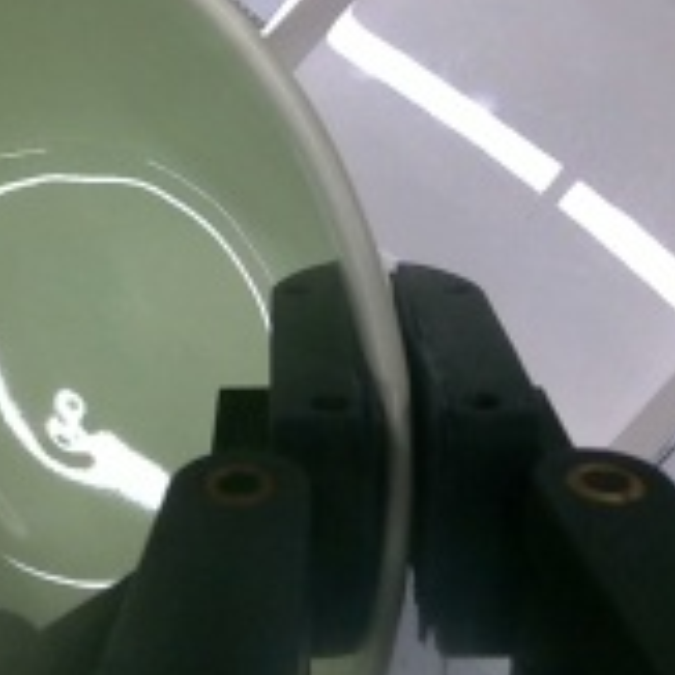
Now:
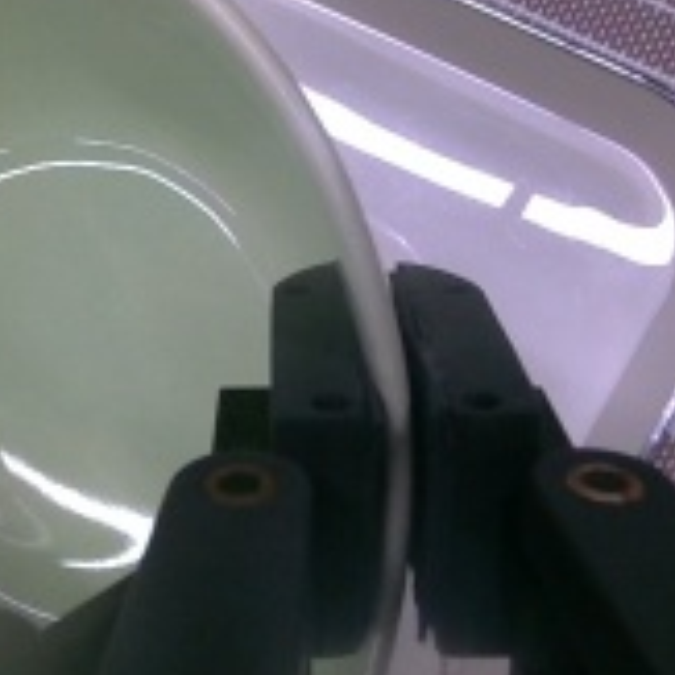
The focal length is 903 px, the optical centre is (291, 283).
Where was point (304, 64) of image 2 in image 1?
out of view
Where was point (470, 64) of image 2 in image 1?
out of view
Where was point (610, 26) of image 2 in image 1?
out of view
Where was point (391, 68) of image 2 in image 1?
out of view
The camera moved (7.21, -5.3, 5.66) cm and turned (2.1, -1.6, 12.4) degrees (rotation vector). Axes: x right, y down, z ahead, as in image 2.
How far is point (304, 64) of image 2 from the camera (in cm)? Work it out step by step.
In image 1: out of view, so can't triangulate
Depth by eye ≈ 19.3 cm
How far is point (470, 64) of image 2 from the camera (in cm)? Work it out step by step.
In image 1: out of view, so can't triangulate
Depth by eye ≈ 18.4 cm
